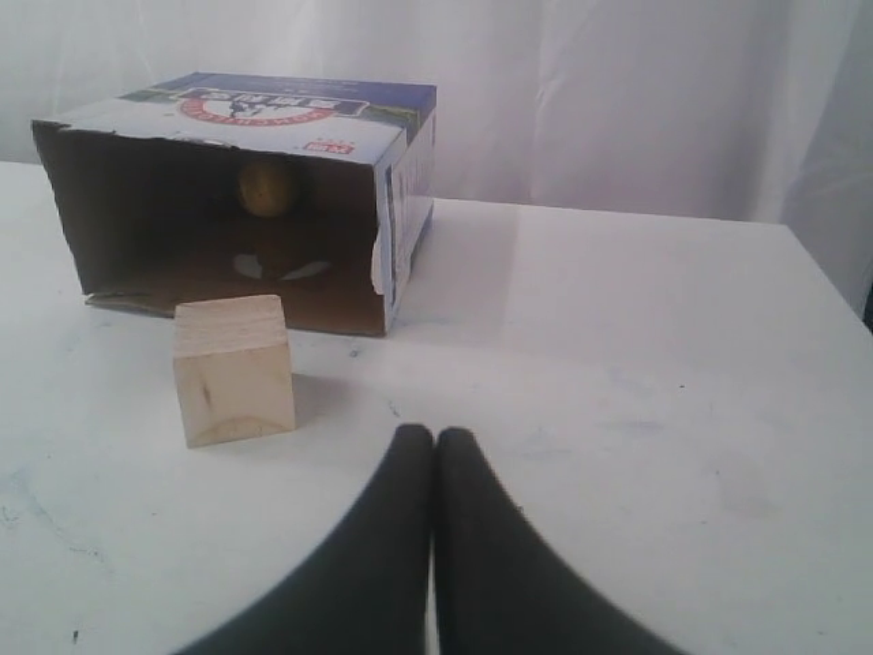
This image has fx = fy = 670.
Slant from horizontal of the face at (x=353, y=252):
2 degrees
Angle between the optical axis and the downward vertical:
58 degrees
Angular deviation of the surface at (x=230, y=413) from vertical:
1 degree
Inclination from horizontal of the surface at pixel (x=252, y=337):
1 degree
